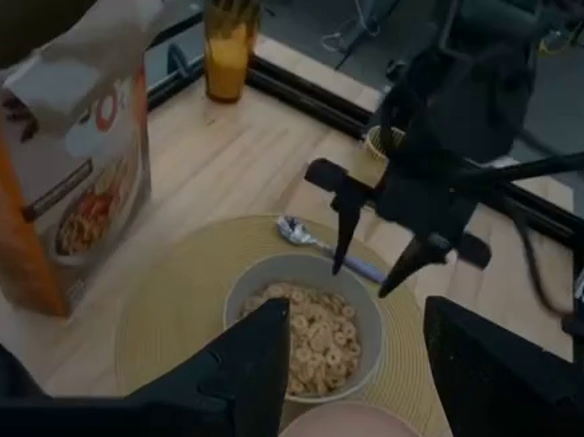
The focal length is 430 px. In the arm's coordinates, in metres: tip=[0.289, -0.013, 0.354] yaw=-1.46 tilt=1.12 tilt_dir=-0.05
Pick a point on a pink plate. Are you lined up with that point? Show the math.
Pink plate: pixel (343, 432)
Spot straight below the gripper: below the image
Gap right in the image ≈ 0.121 m
Gap up in the image ≈ 0.101 m
Image right, in the arm's axes = (cos(yaw), sin(yaw)) = (cos(-1.46), sin(-1.46)) = (0.111, -0.994)
Image up, in the arm's axes = (-sin(yaw), cos(yaw)) = (0.994, 0.111)
Move = gap right * image right + gap up * image up = 0.121 * (0.111, -0.994) + 0.101 * (0.994, 0.111) = (0.114, -0.109) m
New position = tip + move = (0.289, -0.013) + (0.114, -0.109) = (0.403, -0.122) m
Distance to move = sqrt(0.114^2 + (-0.109)^2) = 0.158 m
Lined up (within 0.02 m)? 0.158 >= 0.02, so no
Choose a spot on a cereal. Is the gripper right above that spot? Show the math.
Cereal: pixel (326, 341)
Spot straight below the gripper: below the image
Gap right in the image ≈ 0.086 m
Gap up in the image ≈ 0.173 m
Image right, in the arm's axes = (cos(yaw), sin(yaw)) = (cos(-1.46), sin(-1.46)) = (0.111, -0.994)
Image up, in the arm's axes = (-sin(yaw), cos(yaw)) = (0.994, 0.111)
Move = gap right * image right + gap up * image up = 0.086 * (0.111, -0.994) + 0.173 * (0.994, 0.111) = (0.182, -0.066) m
New position = tip + move = (0.289, -0.013) + (0.182, -0.066) = (0.471, -0.079) m
Distance to move = sqrt(0.182^2 + (-0.066)^2) = 0.194 m
Lined up (within 0.02 m)? 0.194 >= 0.02, so no
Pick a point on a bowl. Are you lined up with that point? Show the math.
Bowl: pixel (302, 268)
Spot straight below the gripper: below the image
Gap right in the image ≈ 0.058 m
Gap up in the image ≈ 0.268 m
Image right, in the arm's axes = (cos(yaw), sin(yaw)) = (cos(-1.46), sin(-1.46)) = (0.111, -0.994)
Image up, in the arm's axes = (-sin(yaw), cos(yaw)) = (0.994, 0.111)
Move = gap right * image right + gap up * image up = 0.058 * (0.111, -0.994) + 0.268 * (0.994, 0.111) = (0.273, -0.028) m
New position = tip + move = (0.289, -0.013) + (0.273, -0.028) = (0.562, -0.041) m
Distance to move = sqrt(0.273^2 + (-0.028)^2) = 0.274 m
Lined up (within 0.02 m)? 0.274 >= 0.02, so no
